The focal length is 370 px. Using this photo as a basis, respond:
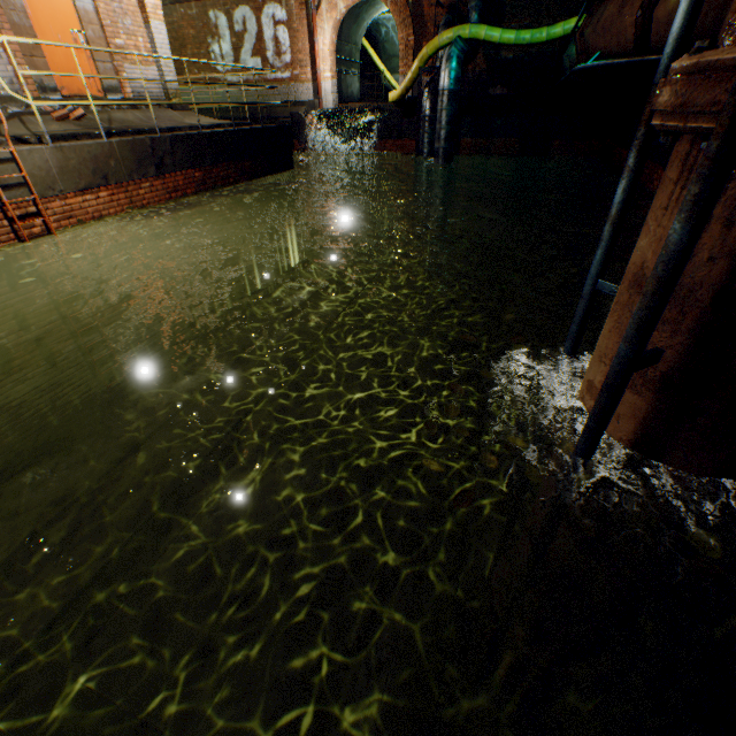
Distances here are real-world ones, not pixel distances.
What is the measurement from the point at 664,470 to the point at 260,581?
5469mm

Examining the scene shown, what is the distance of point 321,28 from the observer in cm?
1555

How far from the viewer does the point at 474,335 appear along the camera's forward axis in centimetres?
1095

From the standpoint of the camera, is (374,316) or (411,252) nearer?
(374,316)

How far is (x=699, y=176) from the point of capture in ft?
4.04

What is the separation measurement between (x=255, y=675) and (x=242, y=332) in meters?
7.76

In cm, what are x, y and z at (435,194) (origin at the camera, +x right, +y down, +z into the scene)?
(236, -607, 1291)

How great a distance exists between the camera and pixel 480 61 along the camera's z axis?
47.5 feet

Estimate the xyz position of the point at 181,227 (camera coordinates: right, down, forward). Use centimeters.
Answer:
(-432, -326, 851)

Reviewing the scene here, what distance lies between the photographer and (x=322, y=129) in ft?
51.4

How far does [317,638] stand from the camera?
4.91 metres

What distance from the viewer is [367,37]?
25.2m

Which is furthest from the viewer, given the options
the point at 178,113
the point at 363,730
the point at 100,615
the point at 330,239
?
the point at 330,239

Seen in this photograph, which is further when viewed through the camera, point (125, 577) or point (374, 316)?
point (374, 316)

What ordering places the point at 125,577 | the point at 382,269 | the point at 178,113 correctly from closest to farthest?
the point at 125,577 < the point at 178,113 < the point at 382,269

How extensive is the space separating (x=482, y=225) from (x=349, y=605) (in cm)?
1495

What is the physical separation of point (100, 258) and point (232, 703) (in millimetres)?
7421

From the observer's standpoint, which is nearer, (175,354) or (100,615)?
(100,615)

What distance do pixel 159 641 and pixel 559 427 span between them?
290 inches

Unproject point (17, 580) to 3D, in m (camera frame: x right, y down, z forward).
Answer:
(-4.97, 3.01, 5.23)

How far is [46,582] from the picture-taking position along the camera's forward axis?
5.26 metres

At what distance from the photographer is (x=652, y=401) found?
1867 mm

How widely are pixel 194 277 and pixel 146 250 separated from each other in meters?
1.44
